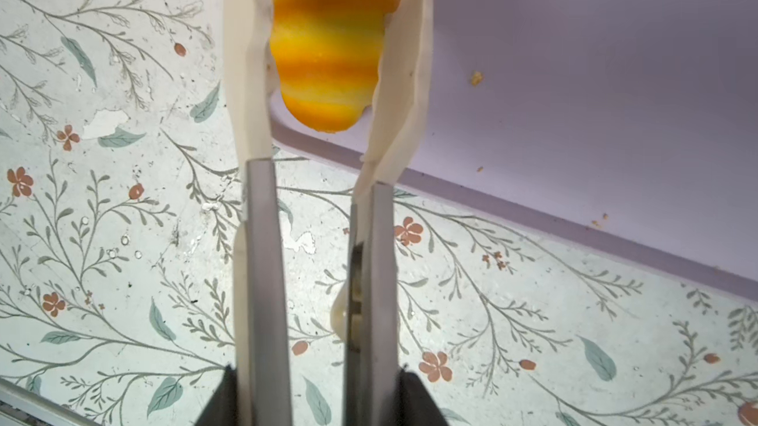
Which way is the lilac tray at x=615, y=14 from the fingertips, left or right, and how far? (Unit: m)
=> 0.140 to the right
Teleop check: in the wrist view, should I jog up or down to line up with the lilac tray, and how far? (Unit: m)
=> 0.067 up
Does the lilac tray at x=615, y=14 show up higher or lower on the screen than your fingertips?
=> Higher
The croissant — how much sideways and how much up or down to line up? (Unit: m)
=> 0.006 to the right, 0.061 up
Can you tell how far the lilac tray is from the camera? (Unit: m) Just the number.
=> 0.184
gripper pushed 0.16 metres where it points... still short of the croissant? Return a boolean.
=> False
